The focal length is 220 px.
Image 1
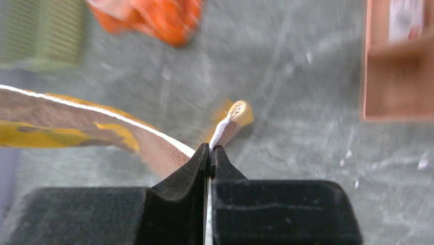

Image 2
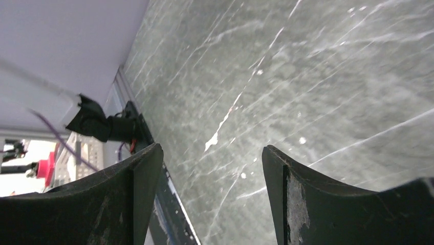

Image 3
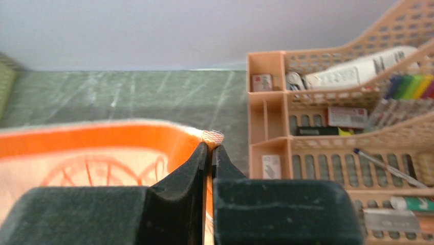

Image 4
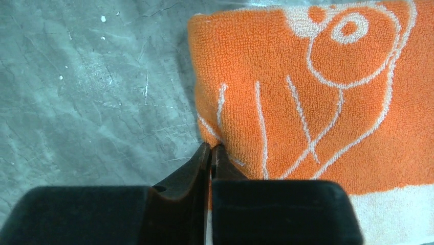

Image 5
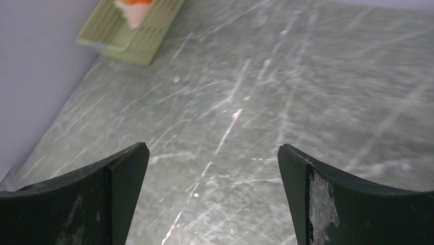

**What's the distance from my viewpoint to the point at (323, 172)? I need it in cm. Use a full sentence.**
From the viewpoint of this photo, the point at (323, 172) is 9.1 centimeters away.

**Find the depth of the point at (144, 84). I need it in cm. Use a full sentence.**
By my estimate, the point at (144, 84) is 54.3 centimeters from the camera.

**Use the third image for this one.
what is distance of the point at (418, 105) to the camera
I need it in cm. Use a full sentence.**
By my estimate, the point at (418, 105) is 32.9 centimeters from the camera.

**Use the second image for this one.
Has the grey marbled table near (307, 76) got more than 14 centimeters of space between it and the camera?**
Yep.

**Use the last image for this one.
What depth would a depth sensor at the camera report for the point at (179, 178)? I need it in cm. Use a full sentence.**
The point at (179, 178) appears at a camera distance of 41.7 centimeters.

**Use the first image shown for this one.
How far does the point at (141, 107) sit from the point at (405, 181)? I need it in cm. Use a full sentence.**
As the crow flies, the point at (405, 181) to the point at (141, 107) is 45.0 centimeters.

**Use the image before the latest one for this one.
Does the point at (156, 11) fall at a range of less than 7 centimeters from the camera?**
Nope.

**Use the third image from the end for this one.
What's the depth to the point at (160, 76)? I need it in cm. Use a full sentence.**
The depth of the point at (160, 76) is 52.5 centimeters.

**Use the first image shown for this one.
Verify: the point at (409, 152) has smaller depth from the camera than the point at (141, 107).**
Yep.

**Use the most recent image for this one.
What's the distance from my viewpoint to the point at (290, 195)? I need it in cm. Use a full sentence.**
The distance between the lens and the point at (290, 195) is 12.4 centimeters.

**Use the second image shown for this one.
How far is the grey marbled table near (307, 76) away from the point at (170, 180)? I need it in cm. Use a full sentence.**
Measured point to point, the grey marbled table near (307, 76) and the point at (170, 180) are 30.6 centimeters apart.

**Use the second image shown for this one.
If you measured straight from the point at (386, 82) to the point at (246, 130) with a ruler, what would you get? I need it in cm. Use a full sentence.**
A string stretched from the point at (386, 82) to the point at (246, 130) would measure 16.4 centimeters.

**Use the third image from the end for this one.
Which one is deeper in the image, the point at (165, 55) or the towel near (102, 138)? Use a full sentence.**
Of the pair the towel near (102, 138) and the point at (165, 55), the one farther out is the point at (165, 55).

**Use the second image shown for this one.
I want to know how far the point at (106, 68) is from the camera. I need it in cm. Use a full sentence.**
The point at (106, 68) is at a depth of 72.1 centimeters.

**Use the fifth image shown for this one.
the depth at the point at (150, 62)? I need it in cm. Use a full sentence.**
The point at (150, 62) has a depth from the camera of 56.1 centimeters.

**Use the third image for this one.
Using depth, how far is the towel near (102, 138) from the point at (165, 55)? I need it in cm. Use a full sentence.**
distance from the towel near (102, 138) to the point at (165, 55) is roughly 34.6 centimeters

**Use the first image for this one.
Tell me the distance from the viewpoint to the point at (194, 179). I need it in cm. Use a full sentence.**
The camera is separated from the point at (194, 179) by 8.4 centimeters.

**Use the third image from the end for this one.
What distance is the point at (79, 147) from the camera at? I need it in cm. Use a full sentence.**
By my estimate, the point at (79, 147) is 19.1 centimeters from the camera.

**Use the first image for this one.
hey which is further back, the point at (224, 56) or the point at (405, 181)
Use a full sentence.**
Of the point at (224, 56) and the point at (405, 181), the more distant from the viewpoint is the point at (224, 56).

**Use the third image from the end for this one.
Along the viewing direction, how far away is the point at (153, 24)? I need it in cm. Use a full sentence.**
Measured from the camera, the point at (153, 24) is 40.4 centimeters away.

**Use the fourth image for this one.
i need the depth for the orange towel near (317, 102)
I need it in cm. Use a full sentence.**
The camera depth at the orange towel near (317, 102) is 13.3 centimeters.

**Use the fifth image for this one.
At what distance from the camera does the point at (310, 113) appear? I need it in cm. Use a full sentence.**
Measured from the camera, the point at (310, 113) is 36.9 centimeters away.

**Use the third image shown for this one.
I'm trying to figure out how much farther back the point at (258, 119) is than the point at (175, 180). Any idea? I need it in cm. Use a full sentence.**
The difference in camera distance, the point at (258, 119) minus the point at (175, 180), is 33.3 centimeters.

